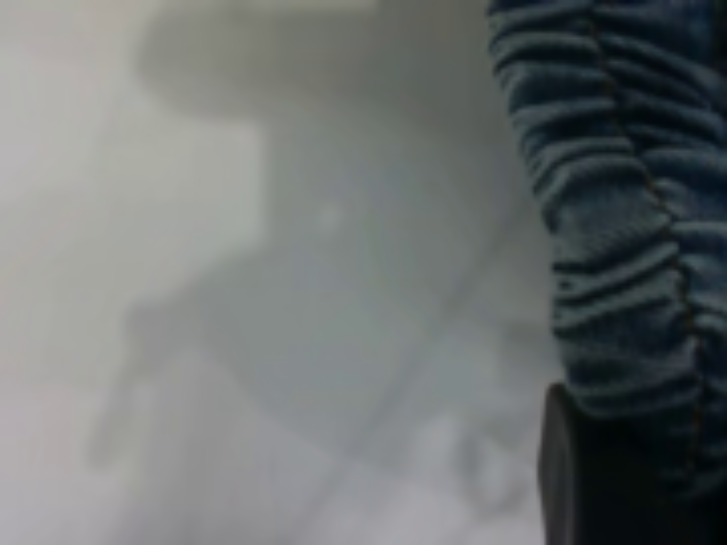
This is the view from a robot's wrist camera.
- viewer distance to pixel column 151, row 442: 0.24 meters.
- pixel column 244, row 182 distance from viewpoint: 0.22 meters.
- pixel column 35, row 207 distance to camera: 0.21 meters.
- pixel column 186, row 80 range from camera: 0.20 meters.
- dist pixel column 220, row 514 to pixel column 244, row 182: 0.12 meters.
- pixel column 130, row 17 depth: 0.20 meters.
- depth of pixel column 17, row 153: 0.20 meters.
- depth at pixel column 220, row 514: 0.25 meters.
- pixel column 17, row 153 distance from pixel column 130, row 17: 0.05 meters.
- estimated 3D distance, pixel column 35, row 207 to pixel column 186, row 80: 0.06 meters.
